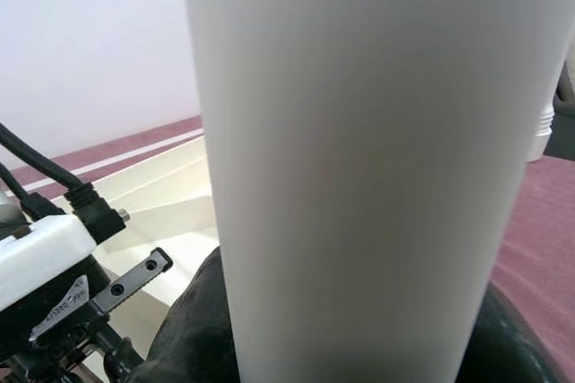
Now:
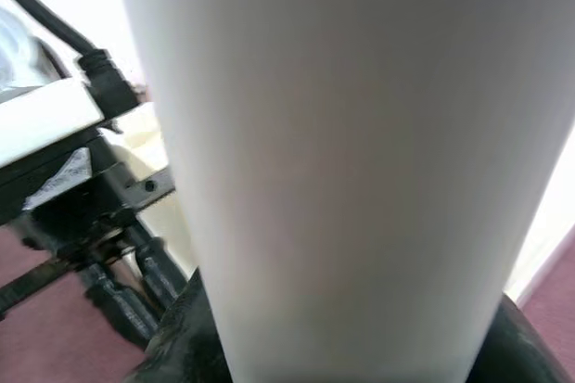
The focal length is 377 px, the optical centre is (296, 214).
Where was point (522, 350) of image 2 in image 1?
on the gripper
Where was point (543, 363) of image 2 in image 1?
on the gripper
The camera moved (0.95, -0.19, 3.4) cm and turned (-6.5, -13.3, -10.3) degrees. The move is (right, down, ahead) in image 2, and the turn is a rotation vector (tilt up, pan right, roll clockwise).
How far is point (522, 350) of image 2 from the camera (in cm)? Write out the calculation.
Match in image 1: it moves with the camera, so can't triangulate
Estimated depth ≈ 6.9 cm
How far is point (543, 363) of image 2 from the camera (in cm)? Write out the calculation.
Match in image 1: it moves with the camera, so can't triangulate
Estimated depth ≈ 6.8 cm
